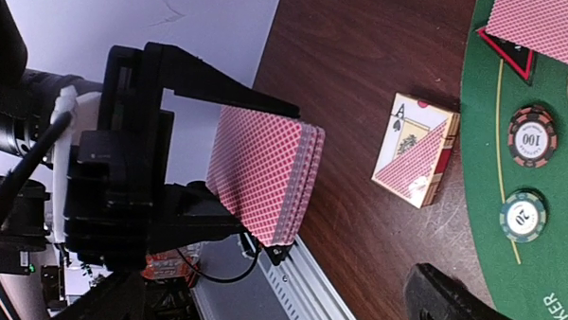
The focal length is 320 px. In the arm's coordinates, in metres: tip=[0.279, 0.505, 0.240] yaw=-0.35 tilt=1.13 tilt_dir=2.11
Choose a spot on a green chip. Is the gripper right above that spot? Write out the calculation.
Green chip: pixel (523, 219)
Spot straight below the gripper: (505, 210)
Error right in the picture ~ 0.014 m
Error up in the picture ~ -0.008 m
Picture right, in the arm's axes = (cos(yaw), sin(yaw)) = (cos(-0.35), sin(-0.35)) = (0.939, -0.343)
Picture up, in the arm's axes = (-sin(yaw), cos(yaw)) = (0.343, 0.939)
Move = error right * picture right + error up * picture up = 0.014 * (0.939, -0.343) + (-0.008) * (0.343, 0.939) = (0.010, -0.012) m
New position = tip + move = (0.279, 0.505) + (0.010, -0.012) = (0.289, 0.493) m
Distance to move = sqrt(0.010**2 + (-0.012)**2) = 0.016 m
Lined up (within 0.02 m)? 0.016 < 0.02, so yes
